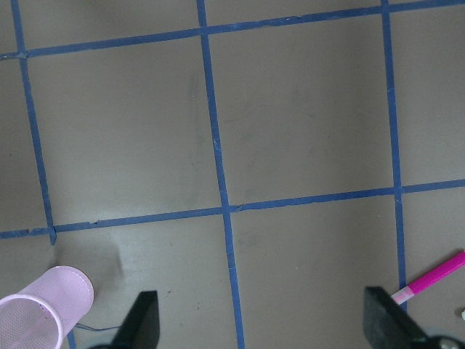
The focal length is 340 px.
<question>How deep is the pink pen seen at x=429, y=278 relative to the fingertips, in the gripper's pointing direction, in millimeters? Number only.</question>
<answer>303</answer>
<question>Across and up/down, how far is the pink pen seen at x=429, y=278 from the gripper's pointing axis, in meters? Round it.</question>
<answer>right 0.26 and down 0.12</answer>
